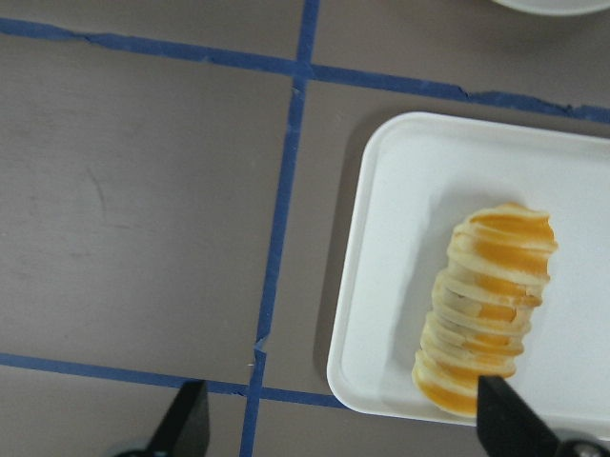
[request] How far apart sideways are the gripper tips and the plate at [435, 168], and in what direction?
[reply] right 7.5 cm
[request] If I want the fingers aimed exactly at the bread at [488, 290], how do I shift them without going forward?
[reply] right 10.2 cm, up 0.8 cm
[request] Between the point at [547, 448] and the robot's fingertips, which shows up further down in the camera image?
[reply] the point at [547, 448]
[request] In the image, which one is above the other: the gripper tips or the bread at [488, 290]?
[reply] the bread at [488, 290]
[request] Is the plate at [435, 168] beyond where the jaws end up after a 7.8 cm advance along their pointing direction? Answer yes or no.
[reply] yes
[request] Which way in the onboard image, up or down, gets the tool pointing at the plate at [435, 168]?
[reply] up
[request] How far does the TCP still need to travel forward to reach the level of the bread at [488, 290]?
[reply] 12.0 cm
